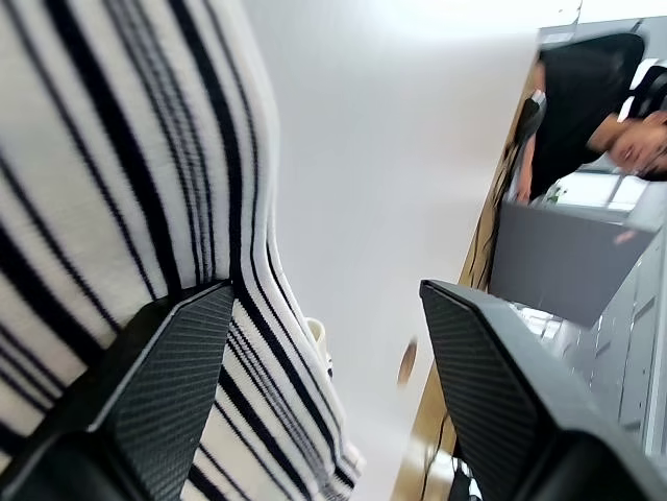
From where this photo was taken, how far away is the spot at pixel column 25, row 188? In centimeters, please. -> Roughly 6.2 centimeters.
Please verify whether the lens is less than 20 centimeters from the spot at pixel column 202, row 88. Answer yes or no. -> yes
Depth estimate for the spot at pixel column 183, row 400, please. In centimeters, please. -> It's about 7.3 centimeters away.
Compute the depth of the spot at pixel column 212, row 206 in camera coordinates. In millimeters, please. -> It's 83 millimeters away.
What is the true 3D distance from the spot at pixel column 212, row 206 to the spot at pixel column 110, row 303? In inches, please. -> Looks like 1.3 inches.
